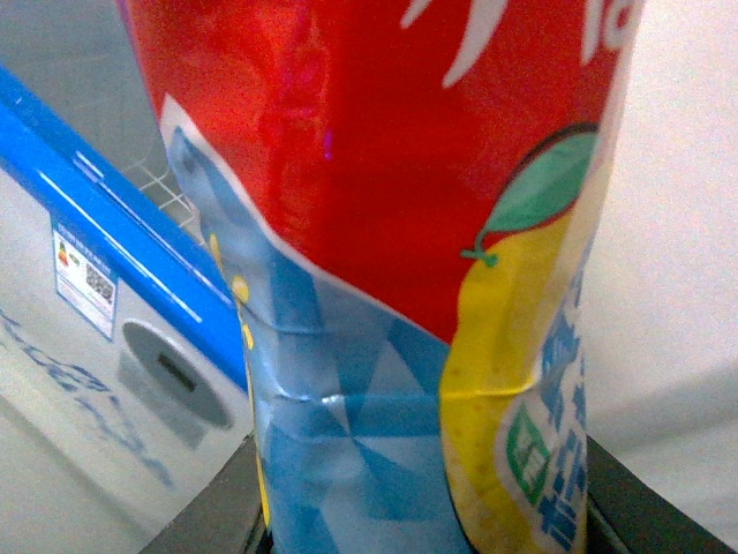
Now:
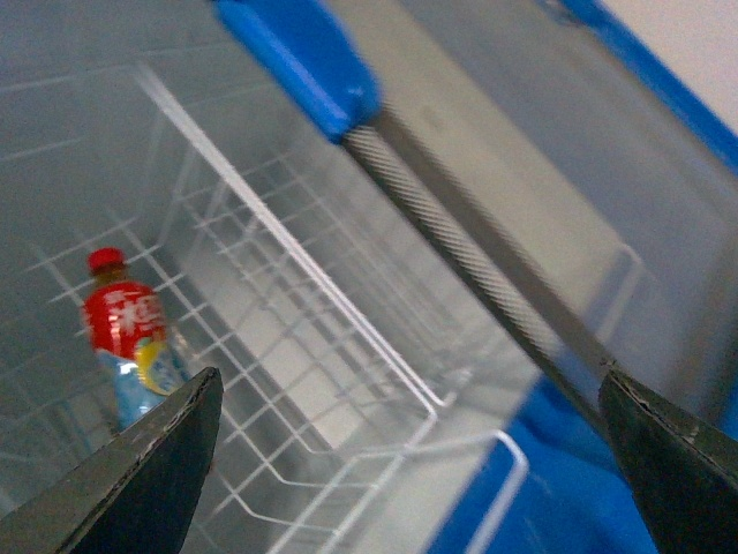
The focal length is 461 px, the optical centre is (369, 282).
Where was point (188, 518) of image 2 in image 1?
on the gripper
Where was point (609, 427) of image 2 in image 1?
on the gripper
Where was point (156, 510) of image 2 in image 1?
on the gripper
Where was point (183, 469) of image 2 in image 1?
on the gripper
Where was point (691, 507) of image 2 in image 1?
on the gripper
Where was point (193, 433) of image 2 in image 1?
on the gripper
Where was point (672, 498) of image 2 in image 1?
on the gripper
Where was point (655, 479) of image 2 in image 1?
on the gripper
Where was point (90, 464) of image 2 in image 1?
on the gripper
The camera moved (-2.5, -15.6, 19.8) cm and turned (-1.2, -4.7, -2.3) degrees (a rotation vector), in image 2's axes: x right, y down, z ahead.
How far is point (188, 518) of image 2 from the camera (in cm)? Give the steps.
In image 1: it moves with the camera, so can't triangulate
Depth by eye ≈ 8.7 cm
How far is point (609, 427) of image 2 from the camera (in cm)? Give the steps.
In image 1: it moves with the camera, so can't triangulate
Depth by eye ≈ 9.7 cm
